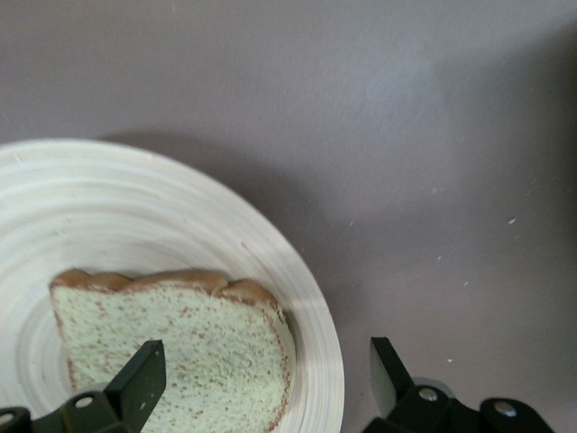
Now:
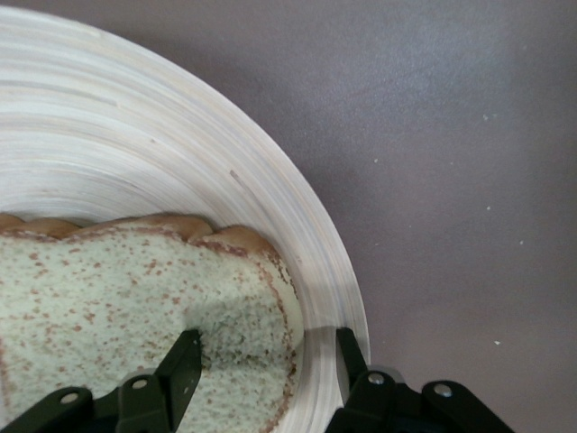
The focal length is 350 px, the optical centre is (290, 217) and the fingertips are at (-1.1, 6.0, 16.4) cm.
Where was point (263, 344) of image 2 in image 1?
[266, 367]
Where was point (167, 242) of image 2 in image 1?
[196, 294]
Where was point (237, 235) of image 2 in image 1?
[247, 289]
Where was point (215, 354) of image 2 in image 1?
[230, 375]
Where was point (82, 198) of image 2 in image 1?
[131, 258]
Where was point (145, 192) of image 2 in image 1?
[178, 254]
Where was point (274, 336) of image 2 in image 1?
[274, 361]
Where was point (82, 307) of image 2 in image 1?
[132, 340]
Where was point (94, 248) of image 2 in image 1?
[142, 298]
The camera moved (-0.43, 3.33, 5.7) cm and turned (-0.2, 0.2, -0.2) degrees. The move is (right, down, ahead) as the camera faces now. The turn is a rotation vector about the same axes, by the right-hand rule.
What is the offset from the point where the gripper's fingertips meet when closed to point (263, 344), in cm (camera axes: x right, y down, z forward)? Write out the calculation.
Same point in image 1: (266, 367)
Lens distortion: small
With the camera's turn undone = (266, 367) rotated by (0.2, -0.2, 0.2) degrees = (264, 366)
Disparity in y = 366 - 344 = 22 px
Pixels from centre = 366 - 217 = 149 px
Depth = (focal length * move down - pixels from centre * move ahead) / disparity = (350 * 3.33 - 149 * 5.7) / 22 = (1165.5 - 849.3) / 22 = 316.2 / 22 = 14.4 cm
Right of the camera = (x - centre x) * depth / focal length = (263 - 290) * 14.4 / 350 = -1.1 cm
Down from the camera = (y - centre y) * depth / focal length = (344 - 217) * 14.4 / 350 = 5.2 cm
From the fingertips = (right, down, depth) - fingertips = (-1.1, 5.2, 14.4) - (-1.1, 6.0, 16.4) = (0.0, -0.8, -2.0) cm
Would the fingertips close on that exact spot? yes
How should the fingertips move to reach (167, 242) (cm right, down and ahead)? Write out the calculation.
Same point in image 1: (196, 294)
Lens distortion: small
With the camera's turn undone = (196, 294) rotated by (0.2, -0.2, 0.2) degrees = (194, 292)
Disparity in y = 292 - 242 = 50 px
Pixels from centre = 292 - 217 = 75 px
Depth = (focal length * move down - pixels from centre * move ahead) / disparity = (350 * 3.33 - 75 * 5.7) / 50 = (1165.5 - 427.5) / 50 = 738 / 50 = 14.8 cm
Right of the camera = (x - centre x) * depth / focal length = (167 - 290) * 14.8 / 350 = -5.2 cm
Down from the camera = (y - centre y) * depth / focal length = (242 - 217) * 14.8 / 350 = 1.1 cm
From the fingertips = (right, down, depth) - fingertips = (-5.2, 1.1, 14.8) - (-1.1, 6.0, 16.4) = (-4.1, -4.9, -1.6) cm
Would the fingertips close on that exact spot? no
